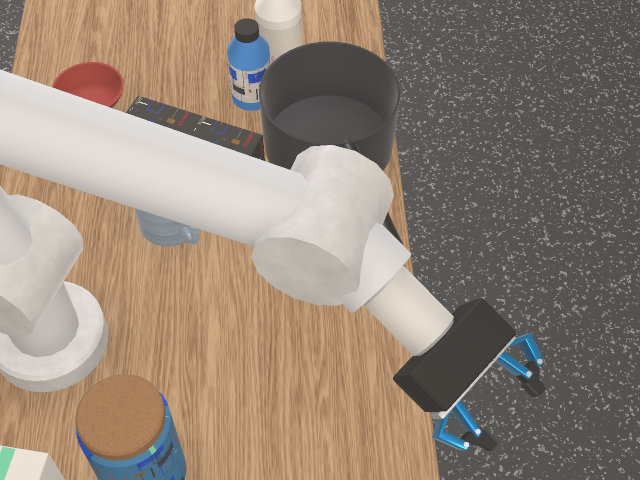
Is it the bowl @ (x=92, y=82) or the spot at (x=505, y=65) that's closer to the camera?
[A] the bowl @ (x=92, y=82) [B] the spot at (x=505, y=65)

A

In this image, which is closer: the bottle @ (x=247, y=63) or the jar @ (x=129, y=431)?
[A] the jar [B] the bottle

A

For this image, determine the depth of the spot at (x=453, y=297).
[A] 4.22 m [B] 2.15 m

B

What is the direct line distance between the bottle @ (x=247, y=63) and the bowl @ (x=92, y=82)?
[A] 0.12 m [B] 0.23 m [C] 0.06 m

B

